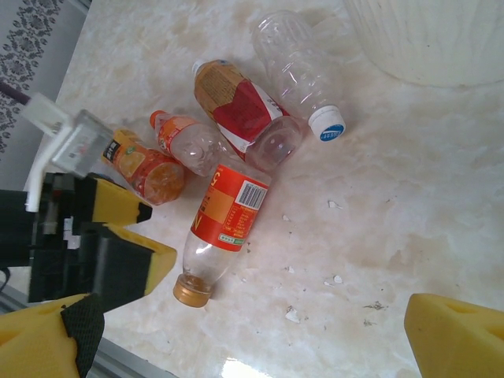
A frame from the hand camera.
[request] Sweeping a sheet leftward across the whole view, which ends up covered last: the orange-fruit-labelled bottle near <146, 169> or the red-labelled bottle near <240, 110>?
[reply] the orange-fruit-labelled bottle
[request] If I nudge the red-labelled bottle near <240, 110> closer to the orange-fruit-labelled bottle near <146, 169>, which way does it travel in the photo, right or left?
[reply] left
